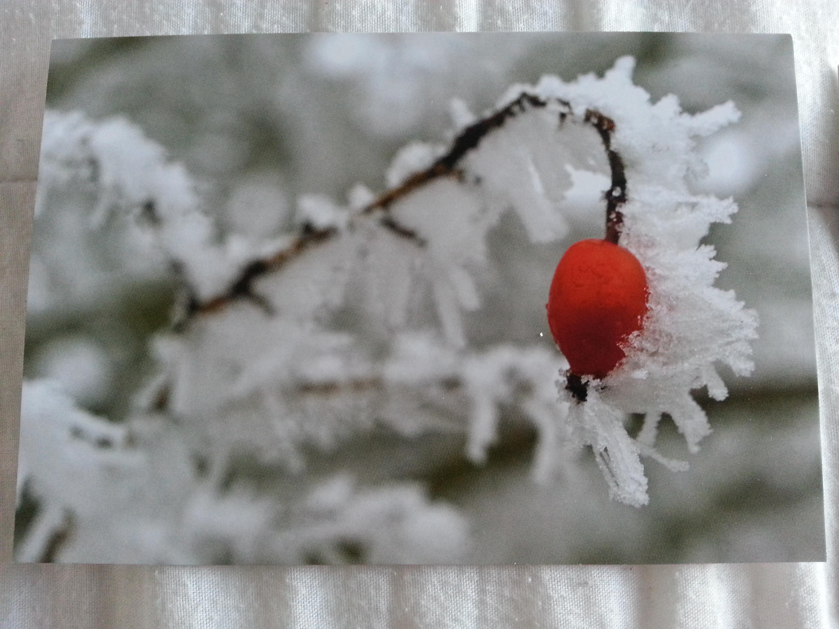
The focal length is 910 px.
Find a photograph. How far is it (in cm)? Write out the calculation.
Pixel: (419, 303)
Endpoints: (26, 308), (807, 297)
Size in pixels = sqrt((807 - 26)^2 + (308 - 297)^2) = 781 px
True size: about 14.8 cm
Depth = focal length * true size / size in pixels = 910 * 14.8 / 781 = 17.2 cm
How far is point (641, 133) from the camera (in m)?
0.17
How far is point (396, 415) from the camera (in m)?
0.17
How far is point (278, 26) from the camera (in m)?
0.18
